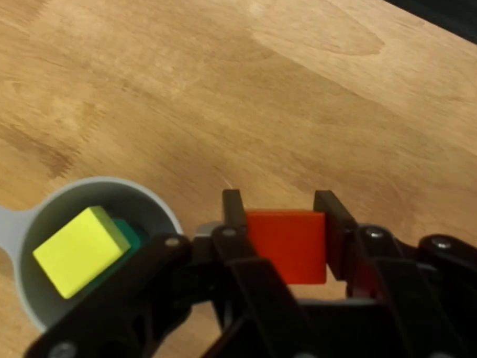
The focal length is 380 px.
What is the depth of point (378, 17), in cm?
26.8
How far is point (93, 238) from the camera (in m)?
0.186
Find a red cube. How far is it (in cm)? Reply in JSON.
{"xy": [290, 248], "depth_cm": 15.1}
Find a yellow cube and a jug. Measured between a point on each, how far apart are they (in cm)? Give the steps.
Yellow cube: at (80, 253), depth ≈ 18.7 cm
Jug: at (97, 182), depth ≈ 19.7 cm
Gap in the image plane ≈ 3.5 cm
Depth gap = 19.7 - 18.7 = 1.0 cm
Total distance = √(gap in the image plane² + depth gap²) = √(3.5² + 1.0²) = 3.6 cm
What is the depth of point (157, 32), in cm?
27.4
